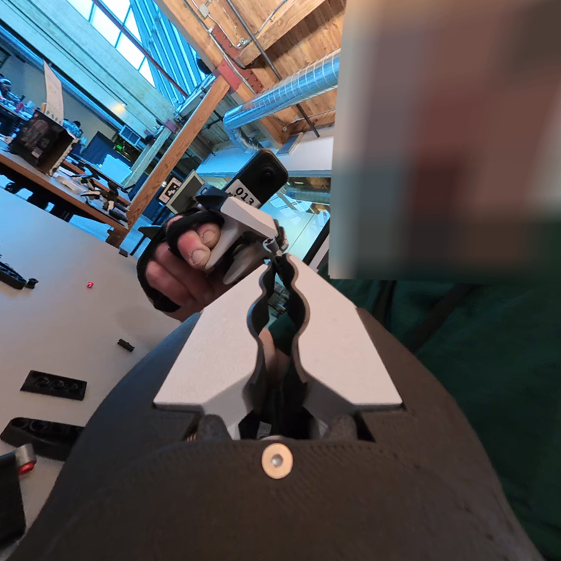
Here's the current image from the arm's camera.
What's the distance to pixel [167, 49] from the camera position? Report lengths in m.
4.389 metres
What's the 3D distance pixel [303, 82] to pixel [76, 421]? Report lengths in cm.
306.1 centimetres
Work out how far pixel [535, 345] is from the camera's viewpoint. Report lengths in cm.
20.7 centimetres
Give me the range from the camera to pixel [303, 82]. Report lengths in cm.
246.2 centimetres
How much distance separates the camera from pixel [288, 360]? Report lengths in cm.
39.5 centimetres
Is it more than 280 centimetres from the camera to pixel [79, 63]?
Yes
